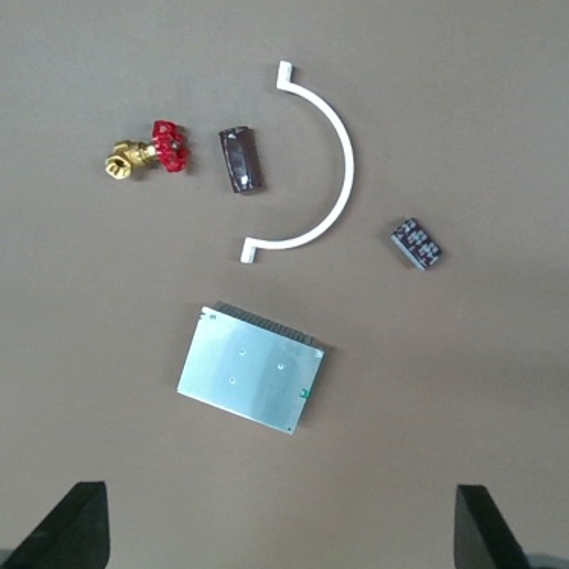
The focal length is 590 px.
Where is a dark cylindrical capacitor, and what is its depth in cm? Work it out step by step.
Position in the image: (238, 139)
Opposite edges: (234, 128), (249, 190)
Apparent span = sqrt((249 - 234)**2 + (190 - 128)**2) = 64 px
Actual span ~ 6.1 cm
Distance = focal length * actual span / apparent span = 590 * 6.1 / 64 = 56.2 cm
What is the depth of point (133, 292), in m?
0.640
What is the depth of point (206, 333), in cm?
60.3
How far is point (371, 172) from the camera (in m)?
0.593
